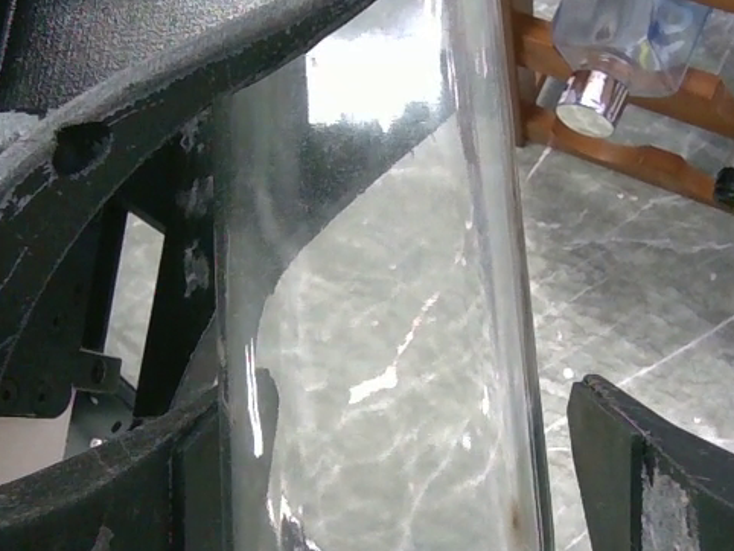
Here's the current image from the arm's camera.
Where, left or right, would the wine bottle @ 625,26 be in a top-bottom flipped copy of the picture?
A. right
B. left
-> A
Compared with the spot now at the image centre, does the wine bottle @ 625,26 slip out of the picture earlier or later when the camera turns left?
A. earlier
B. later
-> A
